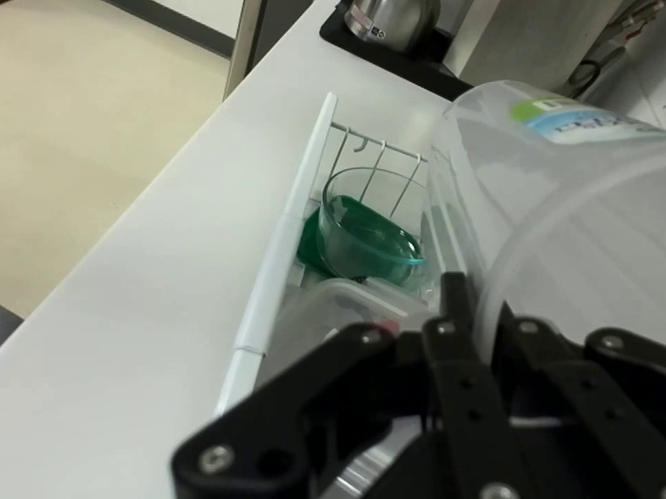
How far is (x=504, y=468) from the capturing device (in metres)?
0.07

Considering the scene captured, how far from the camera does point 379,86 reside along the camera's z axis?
2.927ft

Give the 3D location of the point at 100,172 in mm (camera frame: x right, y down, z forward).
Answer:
(-760, -252, 1736)

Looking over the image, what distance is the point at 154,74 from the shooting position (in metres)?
2.17

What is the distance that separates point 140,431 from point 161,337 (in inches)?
3.29

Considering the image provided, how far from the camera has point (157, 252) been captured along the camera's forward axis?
509mm

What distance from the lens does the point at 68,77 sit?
1.99 meters

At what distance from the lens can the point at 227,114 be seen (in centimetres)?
69.2

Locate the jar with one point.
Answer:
[476,181]

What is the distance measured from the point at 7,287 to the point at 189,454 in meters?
1.55

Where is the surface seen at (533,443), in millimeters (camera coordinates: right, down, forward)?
(36, 35, 88)

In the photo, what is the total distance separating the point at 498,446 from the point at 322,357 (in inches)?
1.85

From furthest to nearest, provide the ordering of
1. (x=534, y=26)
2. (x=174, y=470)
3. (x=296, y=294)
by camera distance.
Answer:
1. (x=534, y=26)
2. (x=296, y=294)
3. (x=174, y=470)

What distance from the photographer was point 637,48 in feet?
3.12

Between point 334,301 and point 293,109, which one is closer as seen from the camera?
point 334,301

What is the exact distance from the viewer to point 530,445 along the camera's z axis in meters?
0.09

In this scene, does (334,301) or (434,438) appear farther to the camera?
(334,301)

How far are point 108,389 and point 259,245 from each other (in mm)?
209
